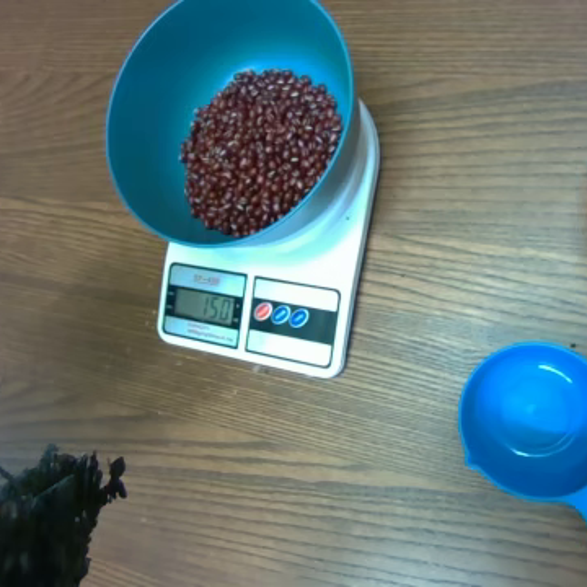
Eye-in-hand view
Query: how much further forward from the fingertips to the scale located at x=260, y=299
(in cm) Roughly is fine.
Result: roughly 28 cm
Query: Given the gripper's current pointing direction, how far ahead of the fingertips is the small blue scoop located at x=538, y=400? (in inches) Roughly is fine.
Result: roughly 7 in
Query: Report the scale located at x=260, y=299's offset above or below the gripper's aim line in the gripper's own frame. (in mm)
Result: 94 mm down
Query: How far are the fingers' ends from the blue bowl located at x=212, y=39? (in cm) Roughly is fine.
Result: roughly 35 cm
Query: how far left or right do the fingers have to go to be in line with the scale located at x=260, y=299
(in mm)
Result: 76 mm to the left
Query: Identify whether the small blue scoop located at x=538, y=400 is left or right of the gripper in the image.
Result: right
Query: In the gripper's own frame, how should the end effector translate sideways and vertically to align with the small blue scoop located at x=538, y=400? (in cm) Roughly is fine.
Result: 10 cm to the right, 12 cm down
